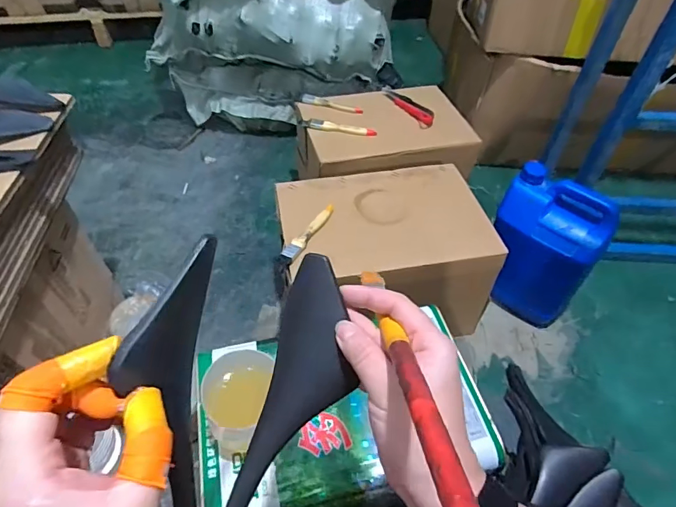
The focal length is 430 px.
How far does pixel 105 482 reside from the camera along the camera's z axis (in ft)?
0.668

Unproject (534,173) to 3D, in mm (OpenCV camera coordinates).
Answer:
(349, -141, 770)

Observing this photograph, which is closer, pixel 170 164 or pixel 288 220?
pixel 288 220

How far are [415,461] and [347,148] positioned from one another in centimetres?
71.7

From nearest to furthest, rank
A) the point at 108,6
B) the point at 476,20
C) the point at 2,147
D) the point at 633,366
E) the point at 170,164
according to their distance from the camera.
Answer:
the point at 2,147 → the point at 633,366 → the point at 476,20 → the point at 170,164 → the point at 108,6

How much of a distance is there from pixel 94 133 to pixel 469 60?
3.475 ft

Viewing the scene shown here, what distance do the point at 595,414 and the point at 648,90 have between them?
558mm

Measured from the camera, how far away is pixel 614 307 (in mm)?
958

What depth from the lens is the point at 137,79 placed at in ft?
4.845

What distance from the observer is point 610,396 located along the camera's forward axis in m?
0.817

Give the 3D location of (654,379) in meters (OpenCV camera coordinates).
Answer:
(0.617, 0.246, 0.847)

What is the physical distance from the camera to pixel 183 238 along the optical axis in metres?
1.044

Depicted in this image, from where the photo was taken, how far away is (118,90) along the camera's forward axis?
142.3cm

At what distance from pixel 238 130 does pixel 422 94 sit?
590 mm

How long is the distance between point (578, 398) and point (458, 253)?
1.262ft

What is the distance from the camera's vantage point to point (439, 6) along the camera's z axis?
68.19 inches

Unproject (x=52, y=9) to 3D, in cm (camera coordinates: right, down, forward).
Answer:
(-97.8, -83.6, 148.6)

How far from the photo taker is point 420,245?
712 millimetres

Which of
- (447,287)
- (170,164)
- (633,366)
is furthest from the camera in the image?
(170,164)

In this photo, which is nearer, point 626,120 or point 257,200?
point 626,120

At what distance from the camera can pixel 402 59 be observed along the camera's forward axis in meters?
1.349

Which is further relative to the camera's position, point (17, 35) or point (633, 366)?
point (17, 35)

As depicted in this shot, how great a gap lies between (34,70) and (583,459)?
183.8 cm
